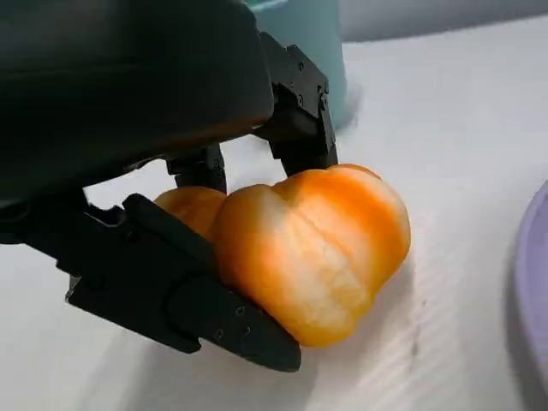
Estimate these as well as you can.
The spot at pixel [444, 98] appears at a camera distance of 23.9 cm.
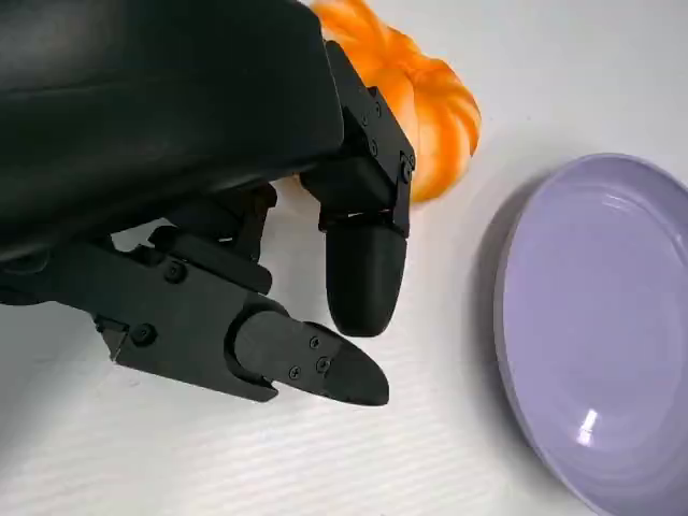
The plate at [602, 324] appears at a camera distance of 24.8 cm.
